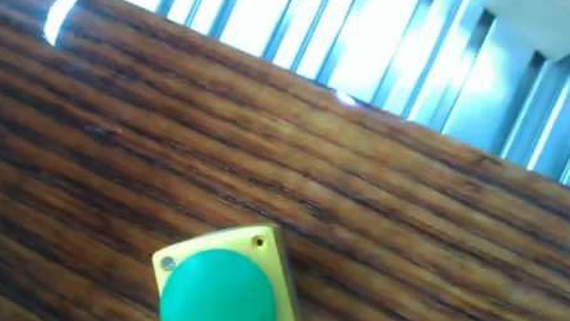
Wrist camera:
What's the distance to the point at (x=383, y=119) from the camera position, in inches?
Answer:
15.1 in
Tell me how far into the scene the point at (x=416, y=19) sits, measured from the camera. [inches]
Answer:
15.4 in
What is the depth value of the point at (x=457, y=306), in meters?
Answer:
0.369 m
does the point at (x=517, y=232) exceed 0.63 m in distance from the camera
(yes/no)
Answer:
no
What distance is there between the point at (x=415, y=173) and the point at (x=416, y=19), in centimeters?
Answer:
10.3 cm
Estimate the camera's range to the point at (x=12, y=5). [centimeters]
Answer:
40.7 cm
